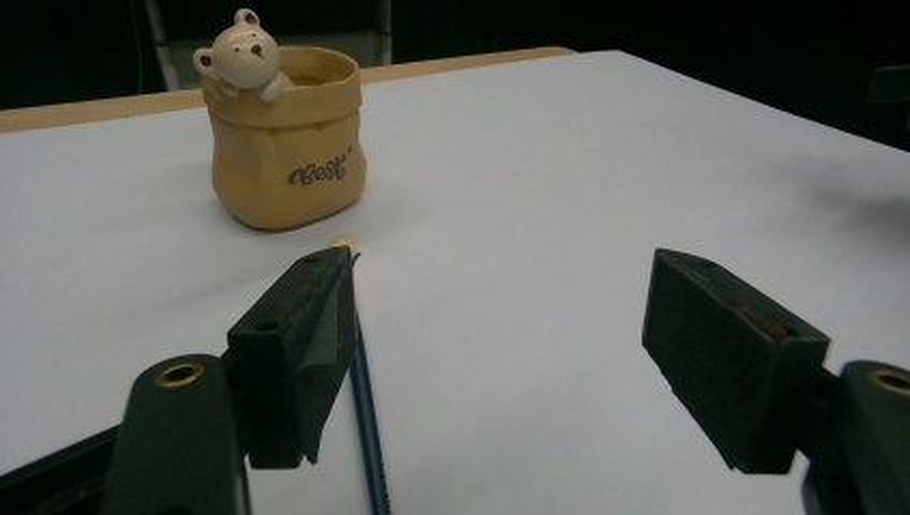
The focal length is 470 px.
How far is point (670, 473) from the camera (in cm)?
17.0
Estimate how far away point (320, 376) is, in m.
0.081
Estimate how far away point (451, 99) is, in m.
0.444
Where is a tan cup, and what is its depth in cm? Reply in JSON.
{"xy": [288, 162], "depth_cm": 23.3}
